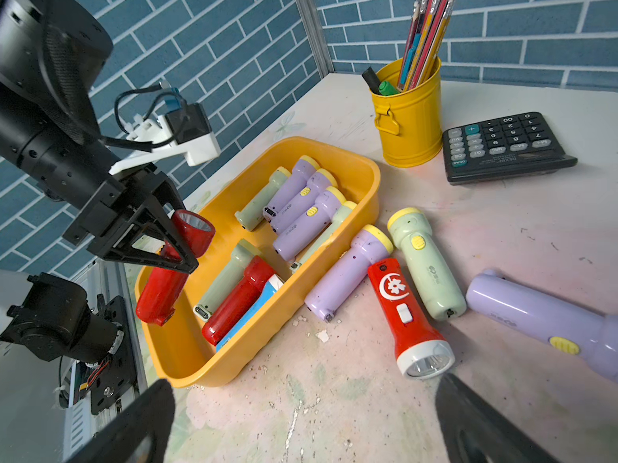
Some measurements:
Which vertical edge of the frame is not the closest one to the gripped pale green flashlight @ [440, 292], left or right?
left
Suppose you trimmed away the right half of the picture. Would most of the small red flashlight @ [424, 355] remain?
no
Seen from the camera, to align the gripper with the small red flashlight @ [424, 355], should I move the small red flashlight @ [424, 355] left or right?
left
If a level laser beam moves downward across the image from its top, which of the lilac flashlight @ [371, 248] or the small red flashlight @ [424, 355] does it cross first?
the lilac flashlight
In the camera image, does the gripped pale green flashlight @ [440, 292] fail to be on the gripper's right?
no
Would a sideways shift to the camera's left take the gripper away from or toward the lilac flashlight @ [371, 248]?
away from
